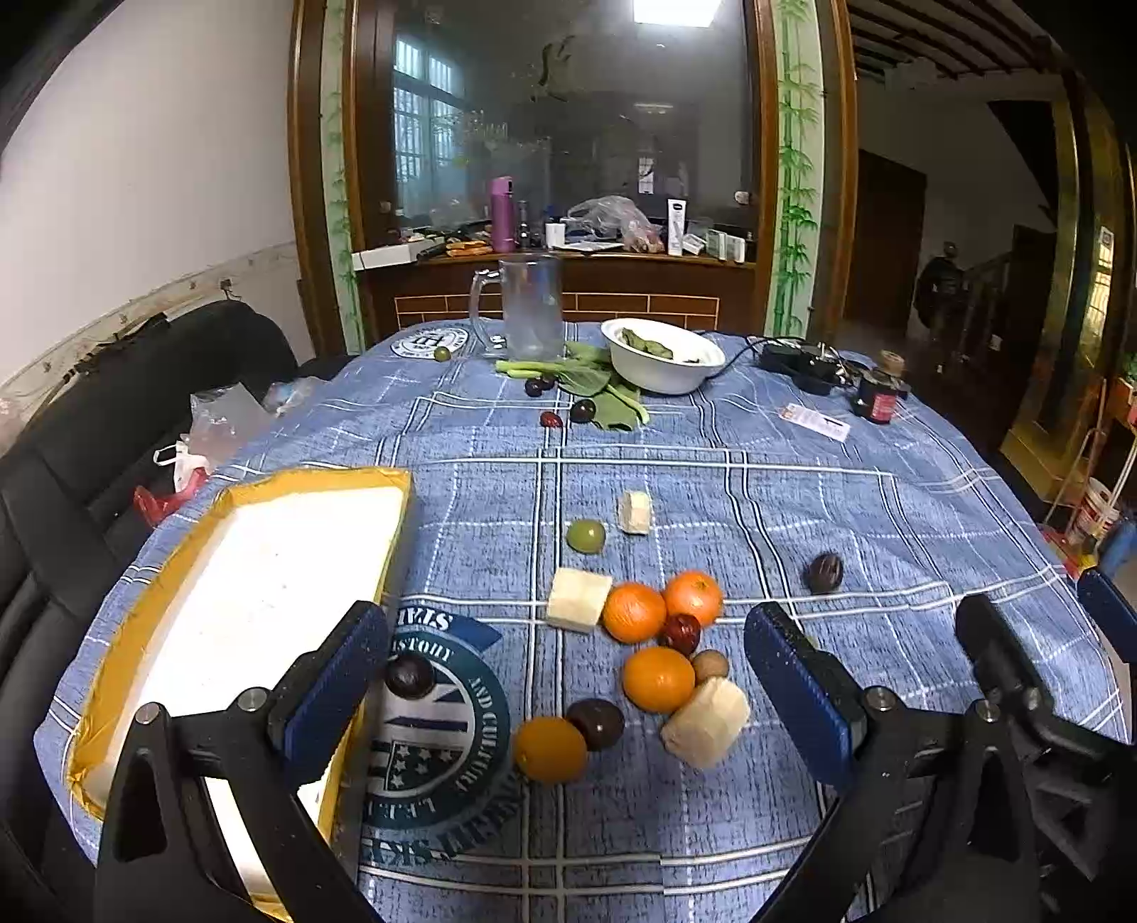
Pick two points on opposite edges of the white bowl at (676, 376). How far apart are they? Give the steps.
Physical size ≈ 12.4 cm
Edge pixels: (610, 346), (719, 370)
Size in pixels = √((719 - 610)² + (370 - 346)²) = 112 px
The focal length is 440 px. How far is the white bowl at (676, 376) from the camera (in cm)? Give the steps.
Depth = focal length × physical size / size in pixels = 440 × 12.4 / 112 = 48.7 cm
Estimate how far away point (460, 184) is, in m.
1.152
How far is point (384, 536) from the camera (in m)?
0.302
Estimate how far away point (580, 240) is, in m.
1.156
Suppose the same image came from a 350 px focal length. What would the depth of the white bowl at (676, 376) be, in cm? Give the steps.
Depth = focal length × physical size / size in pixels = 350 × 12.4 / 112 = 38.8 cm
